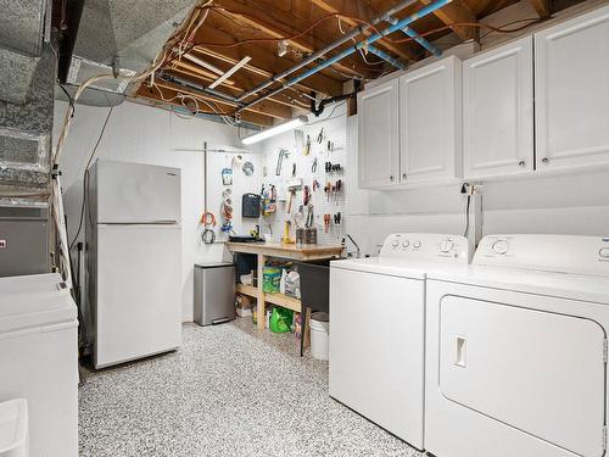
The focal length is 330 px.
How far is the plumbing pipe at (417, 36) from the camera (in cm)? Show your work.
Edge pixels: (389, 17), (440, 55)
Actual span ≈ 45.0 cm
Span in pixels = √((440 - 389)² + (55 - 17)²) = 64 px
Distance = focal length · actual span / span in pixels = 330 · 45.0 / 64 = 232.0 cm
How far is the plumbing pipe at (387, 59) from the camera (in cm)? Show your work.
Edge pixels: (368, 46), (405, 68)
Actual span ≈ 34.3 cm
Span in pixels = √((405 - 368)² + (68 - 46)²) = 43 px
Distance = focal length · actual span / span in pixels = 330 · 34.3 / 43 = 263.2 cm
